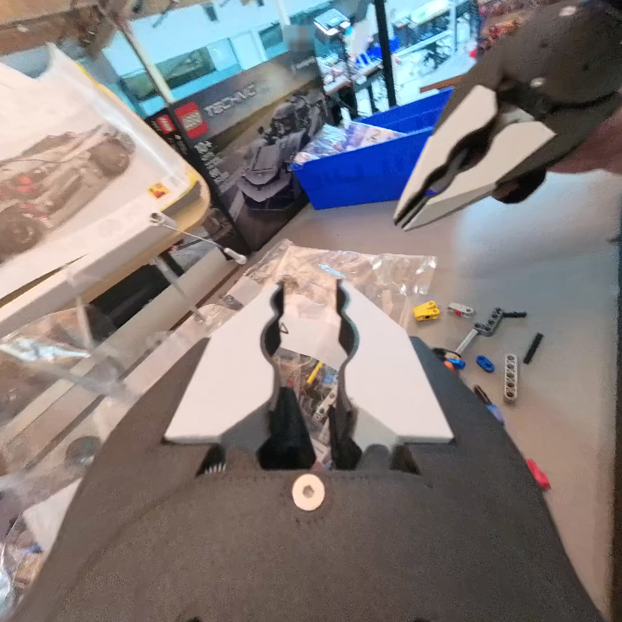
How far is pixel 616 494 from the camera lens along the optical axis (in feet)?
0.462

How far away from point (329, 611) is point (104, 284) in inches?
11.71

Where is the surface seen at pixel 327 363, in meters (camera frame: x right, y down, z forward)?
(0.015, 0.048, 0.241)

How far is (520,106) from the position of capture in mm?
183

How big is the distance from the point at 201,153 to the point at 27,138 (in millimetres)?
218

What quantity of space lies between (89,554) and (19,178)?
0.338 metres

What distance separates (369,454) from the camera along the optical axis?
0.058 m

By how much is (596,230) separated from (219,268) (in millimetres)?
567

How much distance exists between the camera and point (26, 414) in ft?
0.437

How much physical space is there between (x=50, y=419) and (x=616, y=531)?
0.296 m

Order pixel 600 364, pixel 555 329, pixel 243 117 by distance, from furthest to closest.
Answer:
pixel 243 117 > pixel 555 329 > pixel 600 364

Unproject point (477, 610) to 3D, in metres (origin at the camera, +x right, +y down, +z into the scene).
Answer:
(0.024, 0.042, 0.037)

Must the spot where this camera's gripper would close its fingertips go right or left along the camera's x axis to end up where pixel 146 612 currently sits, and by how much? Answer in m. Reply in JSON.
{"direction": "left", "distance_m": 0.023}

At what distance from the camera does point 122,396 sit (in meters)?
0.161

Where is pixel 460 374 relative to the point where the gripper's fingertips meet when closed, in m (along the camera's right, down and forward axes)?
(0.125, 0.069, 0.068)

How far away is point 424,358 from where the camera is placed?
0.084 m

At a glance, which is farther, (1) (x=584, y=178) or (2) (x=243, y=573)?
(1) (x=584, y=178)

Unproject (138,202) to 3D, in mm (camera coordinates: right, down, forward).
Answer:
(-171, -108, 259)

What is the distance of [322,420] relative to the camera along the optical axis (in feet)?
0.730

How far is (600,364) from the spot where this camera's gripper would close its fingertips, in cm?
21.8

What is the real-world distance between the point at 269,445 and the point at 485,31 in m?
1.778

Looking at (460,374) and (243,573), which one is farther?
(460,374)

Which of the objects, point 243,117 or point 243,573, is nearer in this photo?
point 243,573

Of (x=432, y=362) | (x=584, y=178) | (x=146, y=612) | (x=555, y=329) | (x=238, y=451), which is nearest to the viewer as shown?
(x=146, y=612)

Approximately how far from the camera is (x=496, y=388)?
20.3 cm

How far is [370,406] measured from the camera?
0.069 meters

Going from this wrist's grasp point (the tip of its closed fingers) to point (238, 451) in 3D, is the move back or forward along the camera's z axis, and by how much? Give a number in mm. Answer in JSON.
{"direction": "back", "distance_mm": 93}
